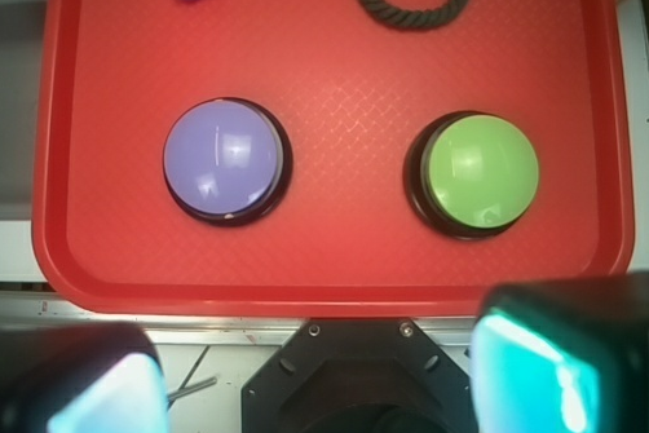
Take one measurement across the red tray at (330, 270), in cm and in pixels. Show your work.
True span ≈ 40.6 cm
Edges: (40, 104), (623, 104)
Span in pixels = 623 − 40 = 583 px
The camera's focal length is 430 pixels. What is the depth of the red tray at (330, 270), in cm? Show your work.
Distance = focal length × true span ÷ span in pixels = 430 × 40.6 ÷ 583 = 29.9 cm
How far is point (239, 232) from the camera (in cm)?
29.1
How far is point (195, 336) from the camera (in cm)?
28.9
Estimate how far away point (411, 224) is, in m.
0.294
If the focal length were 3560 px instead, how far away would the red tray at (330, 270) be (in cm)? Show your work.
Distance = focal length × true span ÷ span in pixels = 3560 × 40.6 ÷ 583 = 247.9 cm
